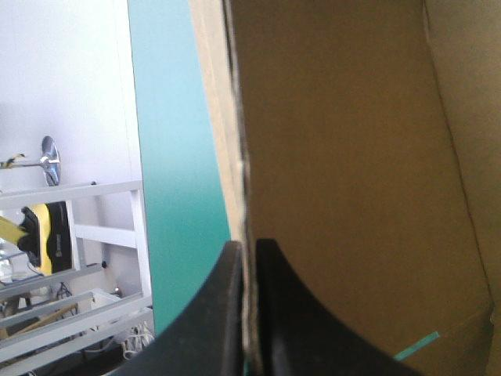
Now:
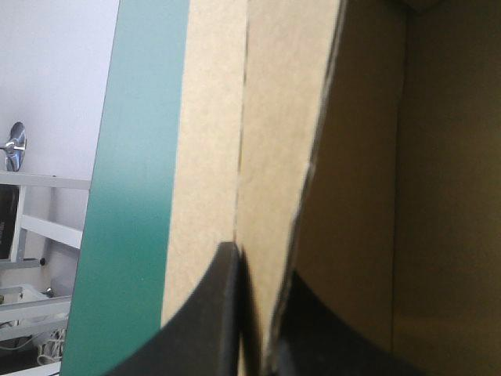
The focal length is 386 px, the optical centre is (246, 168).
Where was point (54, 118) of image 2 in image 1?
[80, 128]
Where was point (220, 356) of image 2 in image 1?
on the gripper
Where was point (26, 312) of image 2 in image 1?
[104, 316]
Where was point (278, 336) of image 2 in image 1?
on the gripper
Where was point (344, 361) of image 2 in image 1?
on the gripper
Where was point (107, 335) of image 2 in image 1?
hidden
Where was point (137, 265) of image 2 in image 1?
hidden
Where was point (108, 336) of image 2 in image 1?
hidden
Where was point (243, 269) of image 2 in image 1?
on the gripper
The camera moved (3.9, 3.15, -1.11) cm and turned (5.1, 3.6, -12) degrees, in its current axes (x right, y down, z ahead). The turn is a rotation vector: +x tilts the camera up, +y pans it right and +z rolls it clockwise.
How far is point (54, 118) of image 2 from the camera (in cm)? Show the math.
Same point in image 1: (80, 128)
Lens distortion: small
With the camera's turn undone = (80, 128) rotated by (-5.1, -3.6, 12) degrees = (61, 125)
Disparity in x = 61 - 54 = 7 px, too small to triangulate
Depth ≈ 182.5 cm
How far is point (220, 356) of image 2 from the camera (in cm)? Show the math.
Same point in image 1: it moves with the camera, so can't triangulate
Depth ≈ 6.4 cm
